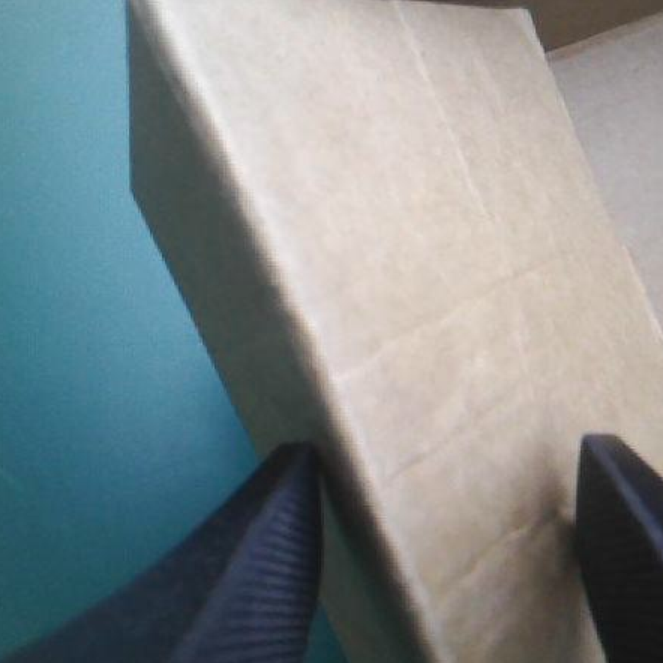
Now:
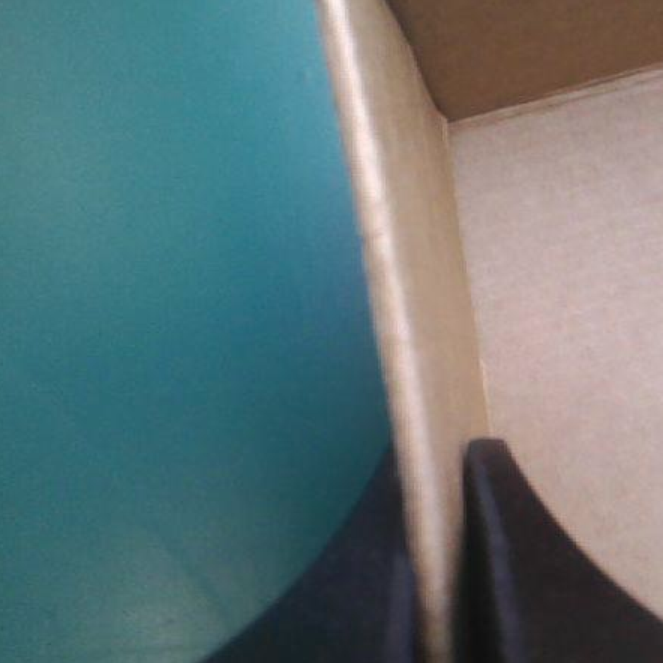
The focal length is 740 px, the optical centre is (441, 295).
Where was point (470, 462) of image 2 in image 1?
on the gripper
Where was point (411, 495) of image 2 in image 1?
moved
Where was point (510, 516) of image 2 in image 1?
on the gripper
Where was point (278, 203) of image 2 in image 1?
[14, 264]
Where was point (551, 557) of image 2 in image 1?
on the gripper
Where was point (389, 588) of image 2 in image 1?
on the gripper
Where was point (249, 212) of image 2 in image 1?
out of view
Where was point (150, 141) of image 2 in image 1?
out of view
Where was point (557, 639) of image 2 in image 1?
on the gripper
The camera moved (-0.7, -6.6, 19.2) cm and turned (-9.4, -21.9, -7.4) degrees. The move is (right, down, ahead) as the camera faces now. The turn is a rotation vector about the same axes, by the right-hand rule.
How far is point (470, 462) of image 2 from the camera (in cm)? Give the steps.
In image 1: it moves with the camera, so can't triangulate
Depth by eye ≈ 10.5 cm
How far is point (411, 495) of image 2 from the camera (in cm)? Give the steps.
In image 1: it moved, so can't triangulate
Depth by eye ≈ 8.7 cm
